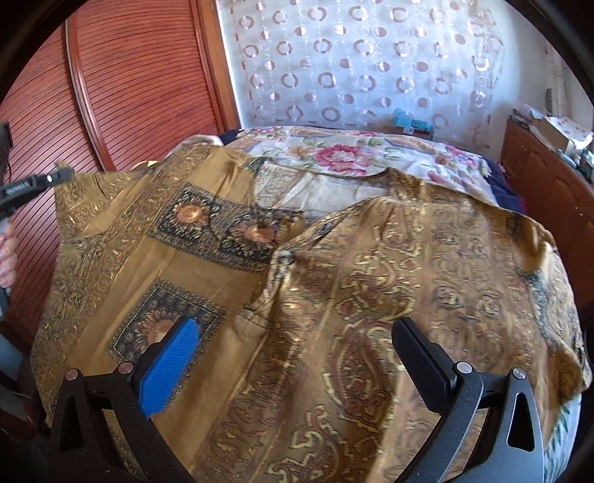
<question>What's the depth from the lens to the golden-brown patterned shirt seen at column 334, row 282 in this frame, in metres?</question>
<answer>approx. 0.179 metres</answer>
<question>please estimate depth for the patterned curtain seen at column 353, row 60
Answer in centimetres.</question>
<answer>approx. 122.2 centimetres</answer>
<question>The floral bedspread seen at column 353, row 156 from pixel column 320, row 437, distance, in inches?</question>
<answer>approx. 37.9 inches</answer>
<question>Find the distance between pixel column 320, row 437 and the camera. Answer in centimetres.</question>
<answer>approx. 10.7 centimetres</answer>
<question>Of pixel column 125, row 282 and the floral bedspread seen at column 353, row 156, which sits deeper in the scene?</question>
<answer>the floral bedspread seen at column 353, row 156</answer>
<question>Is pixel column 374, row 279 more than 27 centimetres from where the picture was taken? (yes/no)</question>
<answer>no</answer>
